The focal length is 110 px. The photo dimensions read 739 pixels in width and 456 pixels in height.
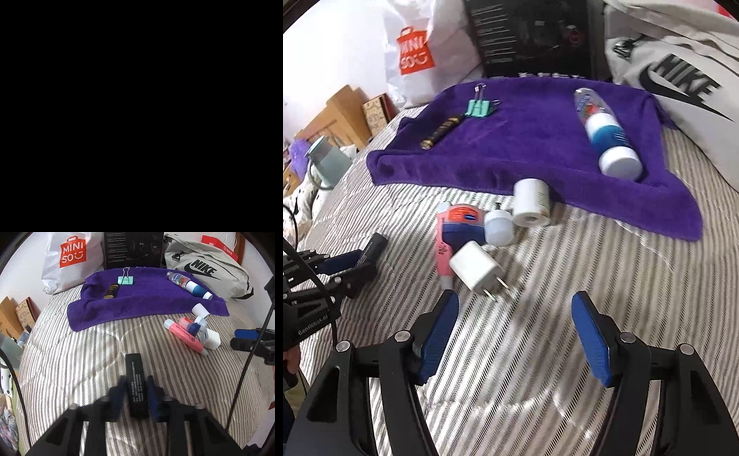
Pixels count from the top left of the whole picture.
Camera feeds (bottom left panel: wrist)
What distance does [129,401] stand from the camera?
0.344 ft

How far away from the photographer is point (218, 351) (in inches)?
5.88

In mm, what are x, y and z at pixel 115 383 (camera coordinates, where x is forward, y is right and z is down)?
(124, -25, 40)

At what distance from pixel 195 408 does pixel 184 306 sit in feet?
0.598

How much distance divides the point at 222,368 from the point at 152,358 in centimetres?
12.6

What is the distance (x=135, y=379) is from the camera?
0.118 meters

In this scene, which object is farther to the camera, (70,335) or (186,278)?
(186,278)

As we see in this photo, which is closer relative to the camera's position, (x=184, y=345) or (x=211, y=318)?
(x=184, y=345)

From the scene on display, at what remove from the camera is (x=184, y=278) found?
9.10 inches

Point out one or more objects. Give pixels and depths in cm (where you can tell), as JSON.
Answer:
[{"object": "purple towel", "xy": [137, 301], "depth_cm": 15.9}, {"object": "striped bed cover", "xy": [77, 361], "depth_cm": 13.9}, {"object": "green binder clip", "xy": [125, 280], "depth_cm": 24.0}, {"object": "black-gold tube", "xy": [111, 291], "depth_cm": 20.9}, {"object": "grey Nike bag", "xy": [215, 271]}, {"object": "clear bottle", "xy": [178, 279]}]

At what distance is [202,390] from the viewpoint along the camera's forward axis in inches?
4.58

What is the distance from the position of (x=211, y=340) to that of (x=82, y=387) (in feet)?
0.651

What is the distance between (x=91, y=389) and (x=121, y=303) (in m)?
0.135

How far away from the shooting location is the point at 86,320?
0.160 meters

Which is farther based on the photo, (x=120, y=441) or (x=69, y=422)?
(x=120, y=441)

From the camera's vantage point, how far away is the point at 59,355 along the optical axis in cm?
14.2

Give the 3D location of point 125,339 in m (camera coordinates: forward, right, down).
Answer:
(0.158, -0.016, -0.018)

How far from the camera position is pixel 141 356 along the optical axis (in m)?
0.144
